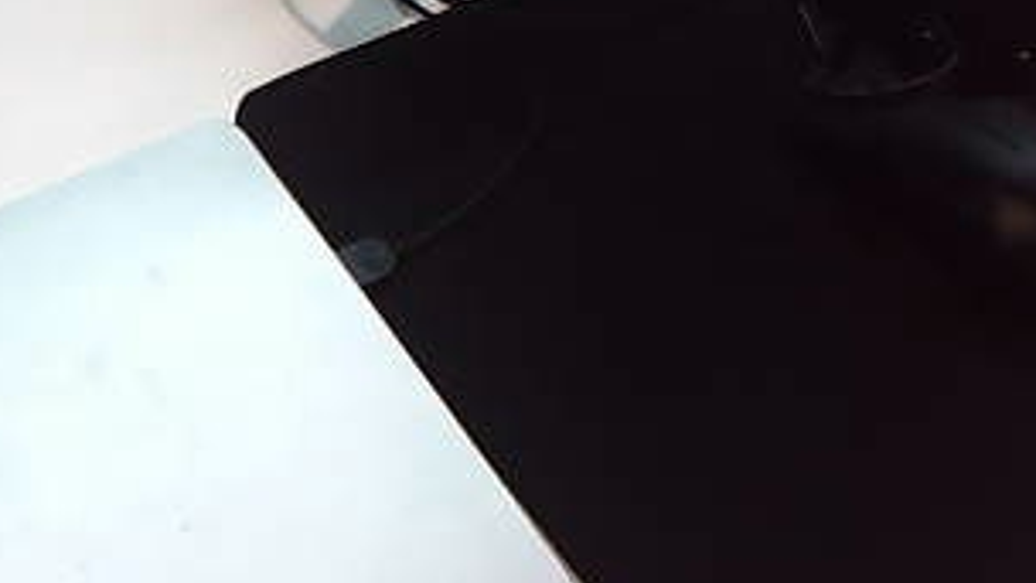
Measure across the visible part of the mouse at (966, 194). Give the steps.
Real span ≈ 6.1 cm
Edge pixels: (927, 247), (1029, 111)
Span in the image = √((1029 - 927)² + (247 - 111)²) = 170 px
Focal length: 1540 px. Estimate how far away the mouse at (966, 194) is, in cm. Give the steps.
Depth = focal length · real span / span in the image = 1540 · 6.1 / 170 = 55.3 cm
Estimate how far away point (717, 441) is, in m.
0.465
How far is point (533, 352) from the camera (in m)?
0.477
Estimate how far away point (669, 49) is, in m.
0.569
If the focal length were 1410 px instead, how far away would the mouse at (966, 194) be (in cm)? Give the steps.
Depth = focal length · real span / span in the image = 1410 · 6.1 / 170 = 50.6 cm
